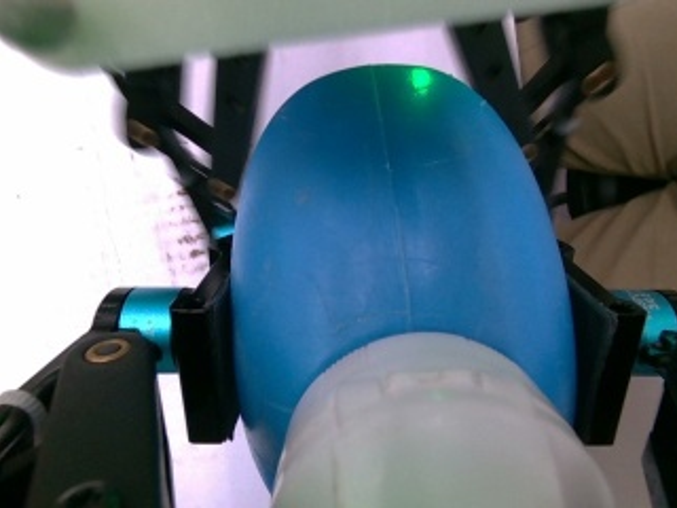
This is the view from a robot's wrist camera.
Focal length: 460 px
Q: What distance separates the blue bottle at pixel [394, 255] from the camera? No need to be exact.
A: Close to 3 in.
